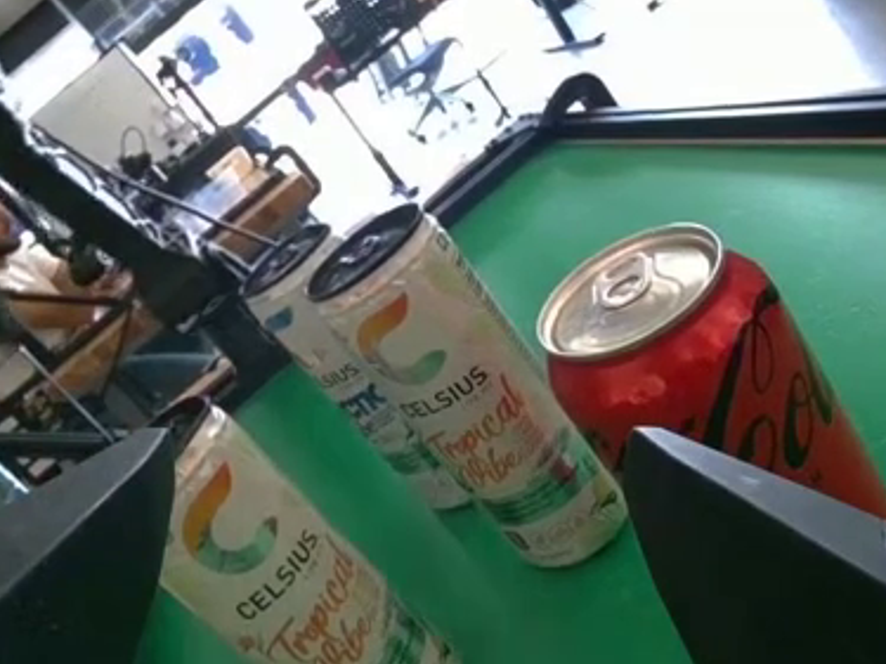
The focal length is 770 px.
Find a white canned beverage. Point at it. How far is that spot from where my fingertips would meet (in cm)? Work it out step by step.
Where the fingertips would meet: at (424, 476), depth ≈ 10.9 cm
White canned beverage: at (263, 568), depth ≈ 24.8 cm
Forward = object depth - fingertip depth = 24.8 - 10.9 = 13.9 cm
Right of the fingertips ≈ -3.8 cm
Down from the fingertips ≈ 5.3 cm
Distance = sqrt(forward^2 + right^2 + down^2) = sqrt(13.9^2 + (-3.8)^2 + 5.3^2) = 15.4 cm
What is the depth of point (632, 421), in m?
0.20
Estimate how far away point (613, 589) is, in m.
0.31
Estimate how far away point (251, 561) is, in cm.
24.5
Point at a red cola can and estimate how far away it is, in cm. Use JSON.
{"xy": [672, 341], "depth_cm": 19.2}
